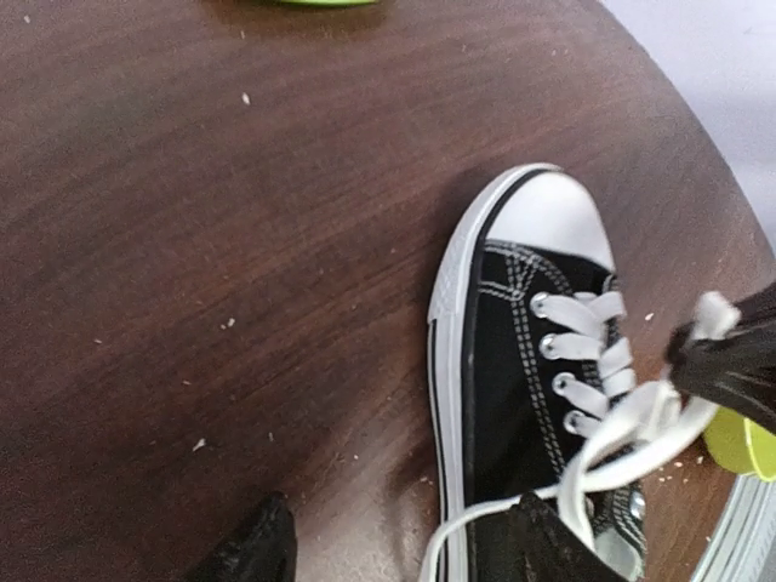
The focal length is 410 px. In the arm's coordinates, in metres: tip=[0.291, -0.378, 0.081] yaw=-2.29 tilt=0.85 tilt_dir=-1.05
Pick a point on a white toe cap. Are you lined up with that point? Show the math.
White toe cap: at (551, 215)
Spot straight below the gripper: (347, 492)
Gap right in the image ≈ 0.073 m
Gap up in the image ≈ 0.113 m
Image right, in the arm's axes = (cos(yaw), sin(yaw)) = (cos(-2.29), sin(-2.29)) = (-0.659, -0.752)
Image up, in the arm's axes = (-sin(yaw), cos(yaw)) = (0.752, -0.659)
Move = gap right × image right + gap up × image up = 0.073 × (-0.659, -0.752) + 0.113 × (0.752, -0.659) = (0.037, -0.129) m
Target = tip + move = (0.291, -0.378) + (0.037, -0.129) = (0.328, -0.507) m
Length of the move = √(0.037² + (-0.129)²) = 0.134 m
Lined up (within 0.02 m)? 0.134 ≥ 0.02, so no
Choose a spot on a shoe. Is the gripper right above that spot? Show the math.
Shoe: at (537, 400)
Spot straight below the gripper: (347, 492)
Gap right in the image ≈ 0.065 m
Gap up in the image ≈ 0.035 m
Image right, in the arm's axes = (cos(yaw), sin(yaw)) = (cos(-2.29), sin(-2.29)) = (-0.659, -0.752)
Image up, in the arm's axes = (-sin(yaw), cos(yaw)) = (0.752, -0.659)
Move = gap right × image right + gap up × image up = 0.065 × (-0.659, -0.752) + 0.035 × (0.752, -0.659) = (-0.017, -0.072) m
Target = tip + move = (0.291, -0.378) + (-0.017, -0.072) = (0.274, -0.450) m
Length of the move = √((-0.017)² + (-0.072)²) = 0.074 m
Lined up (within 0.02 m)? 0.074 ≥ 0.02, so no
